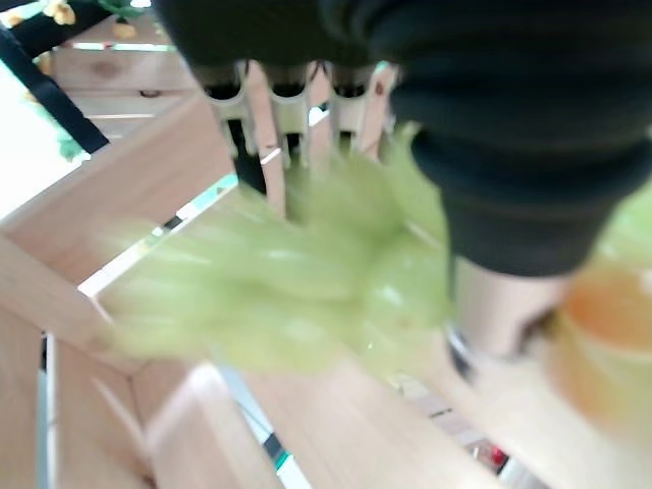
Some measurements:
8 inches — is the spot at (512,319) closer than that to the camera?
yes

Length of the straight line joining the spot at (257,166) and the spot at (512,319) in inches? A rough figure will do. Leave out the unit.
6

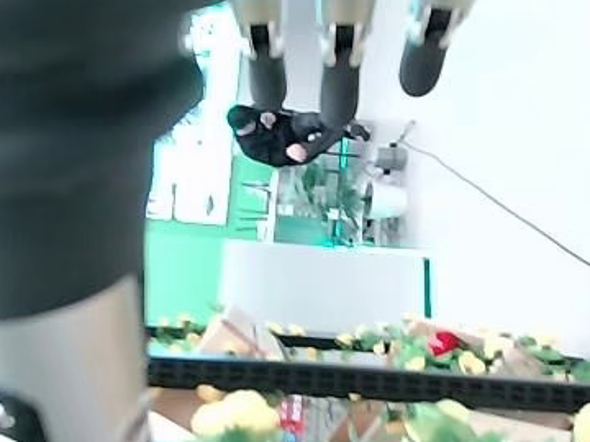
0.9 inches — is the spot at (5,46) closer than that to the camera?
no

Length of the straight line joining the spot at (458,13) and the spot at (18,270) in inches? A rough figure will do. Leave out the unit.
5

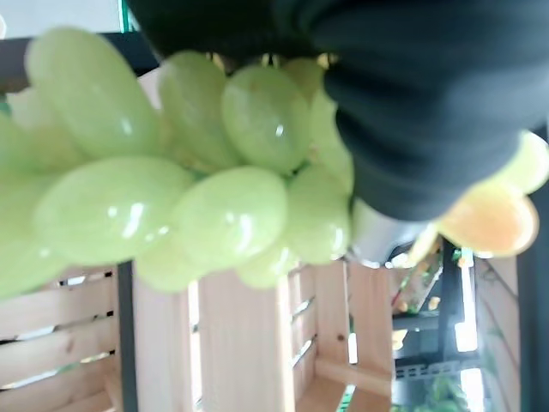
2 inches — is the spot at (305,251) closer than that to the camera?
no

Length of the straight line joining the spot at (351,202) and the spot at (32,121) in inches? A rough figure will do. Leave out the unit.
3

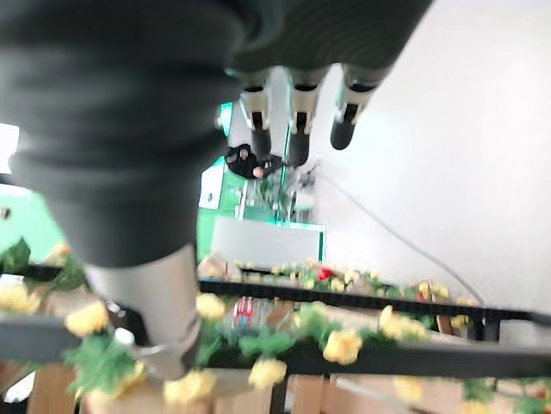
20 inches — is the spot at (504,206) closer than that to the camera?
no

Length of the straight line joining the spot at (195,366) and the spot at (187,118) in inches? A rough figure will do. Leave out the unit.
8

